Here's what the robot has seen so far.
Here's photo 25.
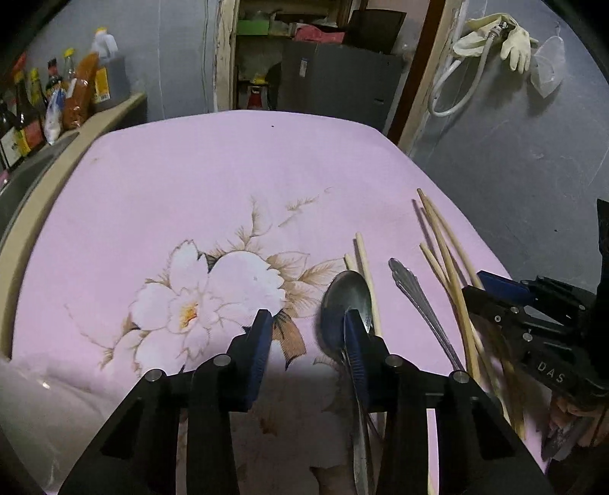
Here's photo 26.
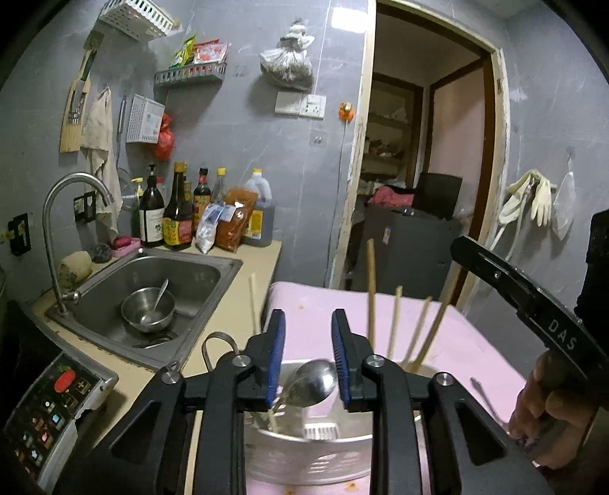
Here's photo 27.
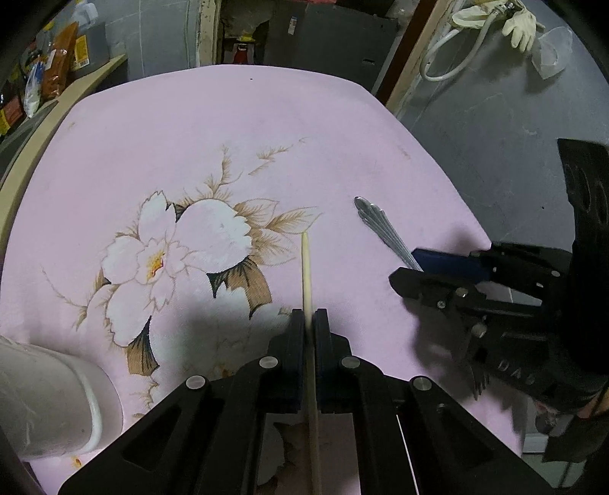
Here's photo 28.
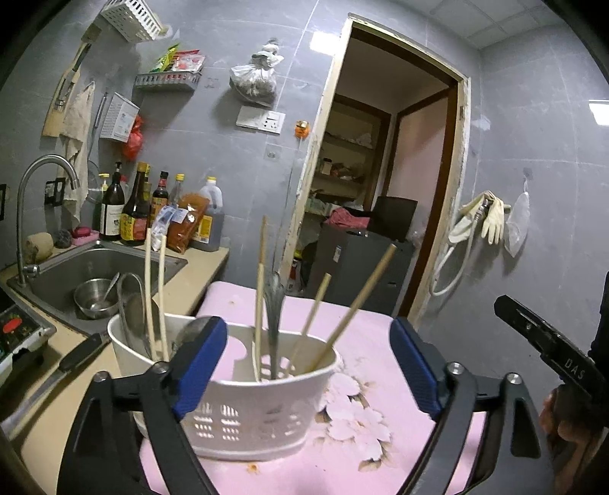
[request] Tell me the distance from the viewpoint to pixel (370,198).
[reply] 208.5 centimeters.
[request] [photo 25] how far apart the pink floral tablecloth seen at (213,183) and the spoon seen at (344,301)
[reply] 14.5 centimeters.
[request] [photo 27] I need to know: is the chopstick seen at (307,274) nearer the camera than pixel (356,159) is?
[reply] Yes.
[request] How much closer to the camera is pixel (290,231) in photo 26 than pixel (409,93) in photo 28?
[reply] 76.9 centimeters.
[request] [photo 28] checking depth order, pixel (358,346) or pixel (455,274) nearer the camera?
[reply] Pixel (358,346).
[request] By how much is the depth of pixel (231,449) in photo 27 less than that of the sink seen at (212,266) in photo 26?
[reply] 54.0 centimeters.
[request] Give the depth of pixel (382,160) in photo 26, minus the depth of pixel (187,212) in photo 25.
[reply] 177.5 centimeters.
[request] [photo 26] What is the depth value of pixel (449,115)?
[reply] 130.1 centimeters.
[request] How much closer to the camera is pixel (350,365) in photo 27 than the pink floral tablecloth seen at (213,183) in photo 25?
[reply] 10.5 centimeters.
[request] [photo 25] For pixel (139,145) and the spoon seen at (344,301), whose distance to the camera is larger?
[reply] Pixel (139,145).
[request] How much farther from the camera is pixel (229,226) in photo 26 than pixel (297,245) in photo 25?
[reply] 52.0 centimeters.
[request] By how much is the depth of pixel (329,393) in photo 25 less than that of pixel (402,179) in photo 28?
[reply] 160.8 centimeters.
